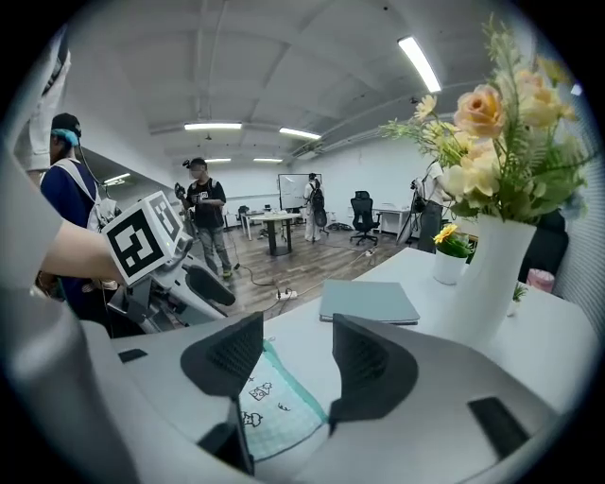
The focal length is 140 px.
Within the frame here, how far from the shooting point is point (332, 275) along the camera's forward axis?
1824mm

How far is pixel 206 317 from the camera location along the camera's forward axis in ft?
0.472

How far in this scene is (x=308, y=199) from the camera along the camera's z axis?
325.0 centimetres

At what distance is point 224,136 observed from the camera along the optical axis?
3190mm

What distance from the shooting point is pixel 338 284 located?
37.4 cm

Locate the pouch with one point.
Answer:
(274, 410)

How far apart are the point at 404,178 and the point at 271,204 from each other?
4.420 meters

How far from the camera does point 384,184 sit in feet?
10.273

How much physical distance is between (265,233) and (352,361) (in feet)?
12.915

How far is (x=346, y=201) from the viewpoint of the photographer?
4.076 metres

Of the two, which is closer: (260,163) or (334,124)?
(334,124)

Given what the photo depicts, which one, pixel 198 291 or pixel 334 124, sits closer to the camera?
pixel 198 291

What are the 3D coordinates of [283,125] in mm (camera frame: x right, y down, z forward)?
(-439, -3206, 3240)

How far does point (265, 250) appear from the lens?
9.256 feet

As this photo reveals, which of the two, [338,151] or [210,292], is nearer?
[210,292]

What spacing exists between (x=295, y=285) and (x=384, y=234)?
2980 millimetres

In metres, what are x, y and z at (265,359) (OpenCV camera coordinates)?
(-0.052, 0.178, 0.179)

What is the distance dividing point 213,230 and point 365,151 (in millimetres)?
4007
